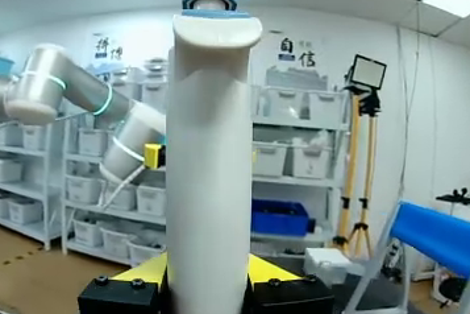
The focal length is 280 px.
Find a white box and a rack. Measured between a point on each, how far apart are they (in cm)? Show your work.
White box: at (269, 161), depth ≈ 191.8 cm
Rack: at (37, 191), depth ≈ 242.5 cm
Gap across the image ≈ 218.8 cm
Depth gap = 242.5 − 191.8 = 50.7 cm
Distance = √(gap across the image² + depth gap²) = √(218.8² + 50.7²) = 224.6 cm
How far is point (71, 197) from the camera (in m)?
2.283
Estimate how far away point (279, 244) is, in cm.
232.4
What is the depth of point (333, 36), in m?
2.414
